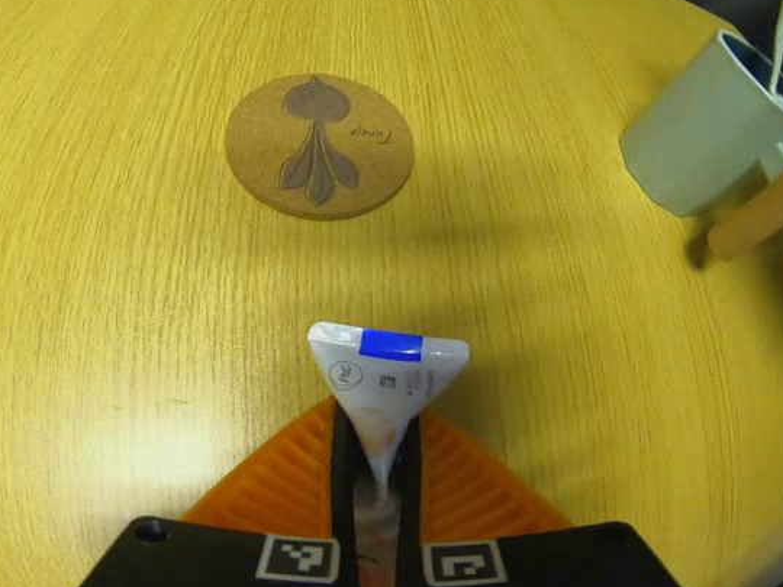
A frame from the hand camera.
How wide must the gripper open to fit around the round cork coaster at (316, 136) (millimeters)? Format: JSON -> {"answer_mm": 83}
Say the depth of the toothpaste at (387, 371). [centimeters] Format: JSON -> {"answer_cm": 12.1}
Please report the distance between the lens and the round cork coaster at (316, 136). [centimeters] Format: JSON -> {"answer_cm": 20.1}
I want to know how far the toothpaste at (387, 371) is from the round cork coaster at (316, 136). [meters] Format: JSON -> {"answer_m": 0.125}
